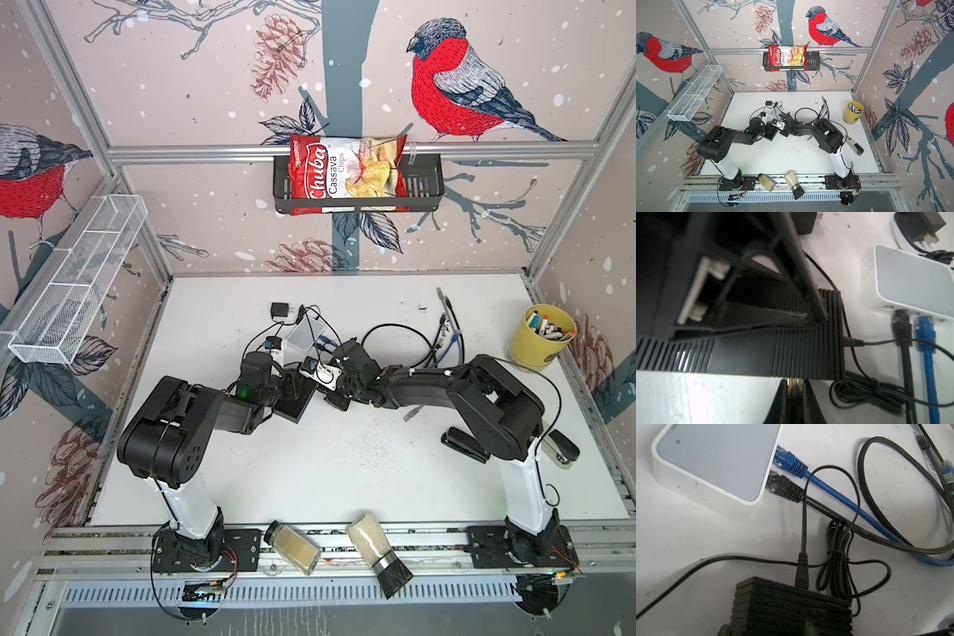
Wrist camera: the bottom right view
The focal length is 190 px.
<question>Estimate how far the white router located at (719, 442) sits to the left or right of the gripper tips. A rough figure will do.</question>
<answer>Looks like 3 cm to the left.</answer>
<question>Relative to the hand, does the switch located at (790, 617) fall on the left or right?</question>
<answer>Right, as far as I can tell.</answer>
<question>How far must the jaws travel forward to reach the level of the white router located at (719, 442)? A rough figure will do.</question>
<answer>8 cm or so.</answer>
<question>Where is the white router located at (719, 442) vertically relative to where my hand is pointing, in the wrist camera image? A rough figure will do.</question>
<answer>Should be 8 cm up.</answer>
